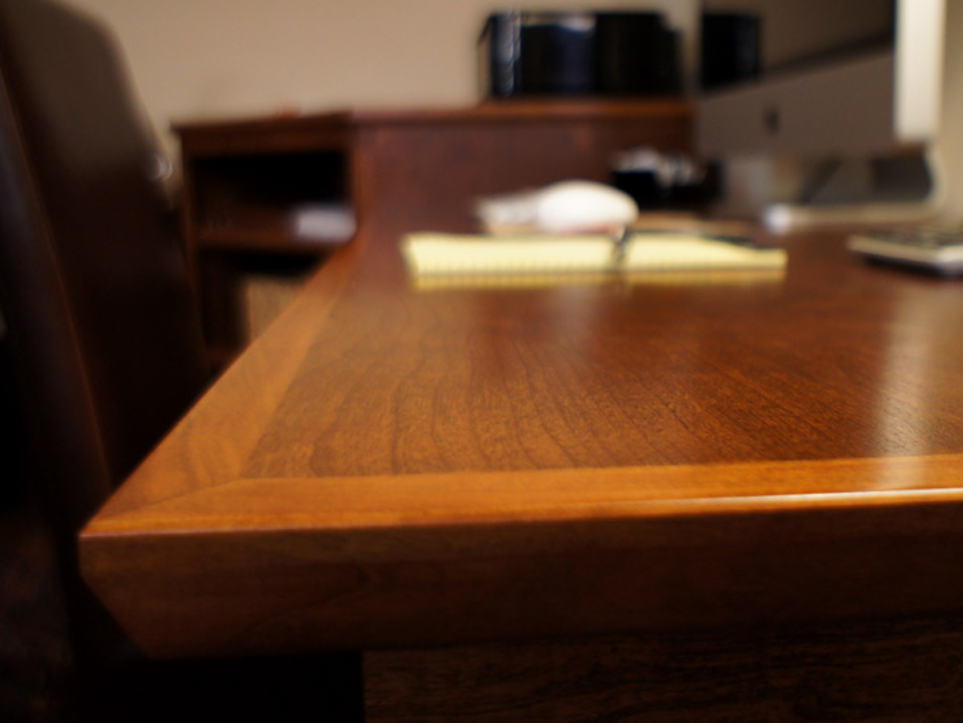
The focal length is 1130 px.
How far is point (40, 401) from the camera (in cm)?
62.9
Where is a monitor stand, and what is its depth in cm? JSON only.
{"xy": [845, 194], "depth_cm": 123.2}
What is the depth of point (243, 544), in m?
0.425
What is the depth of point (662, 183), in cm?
130.1
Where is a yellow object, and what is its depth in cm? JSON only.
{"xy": [577, 255], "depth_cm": 77.7}
